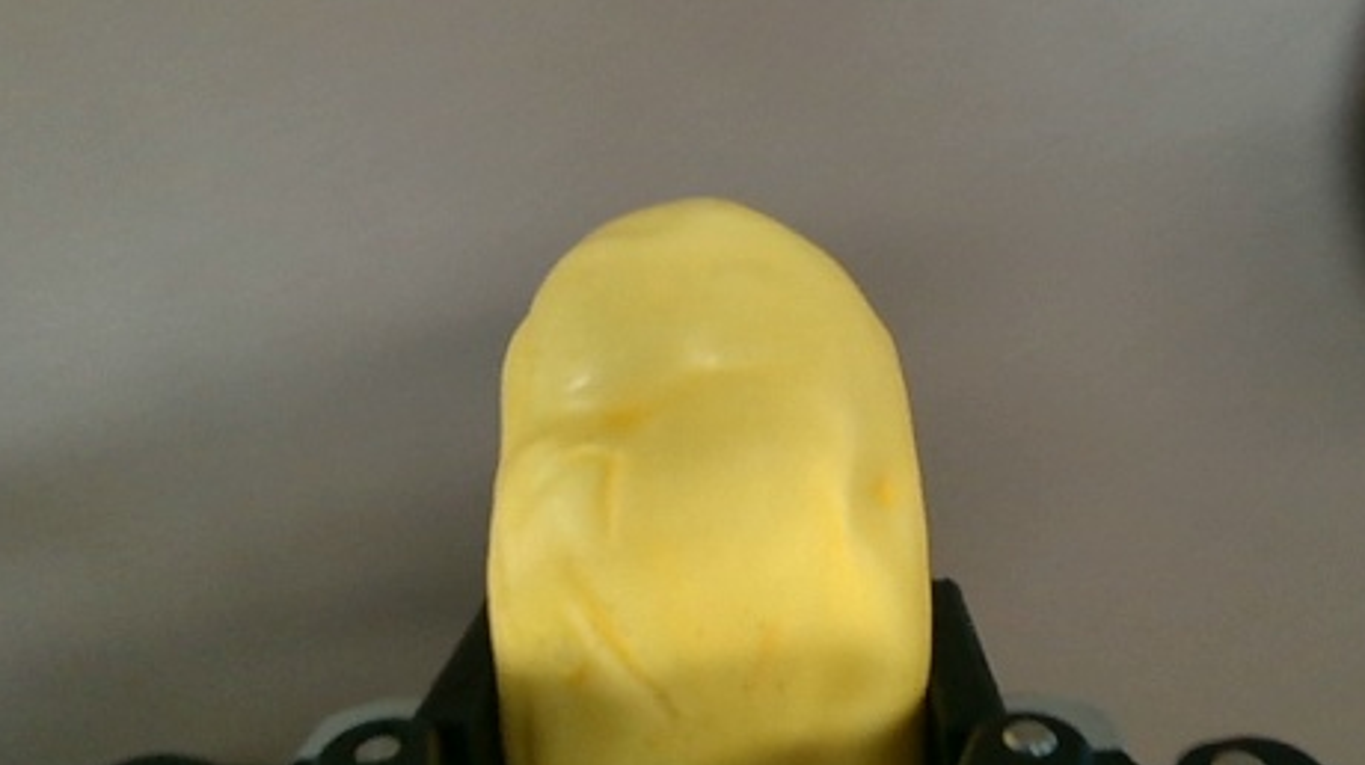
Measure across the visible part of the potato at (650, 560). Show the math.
Real size ≈ 4.6 cm
Endpoints: (491, 560), (927, 560)
Size in pixels = 927 − 491 = 436 px
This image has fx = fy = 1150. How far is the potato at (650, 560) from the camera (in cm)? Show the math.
Distance = focal length × real size ÷ size in pixels = 1150 × 4.6 ÷ 436 = 12.1 cm
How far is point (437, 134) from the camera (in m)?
0.356
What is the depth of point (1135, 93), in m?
0.331
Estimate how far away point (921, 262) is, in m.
0.341
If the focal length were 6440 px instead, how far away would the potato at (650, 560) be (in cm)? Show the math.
Distance = focal length × real size ÷ size in pixels = 6440 × 4.6 ÷ 436 = 67.9 cm
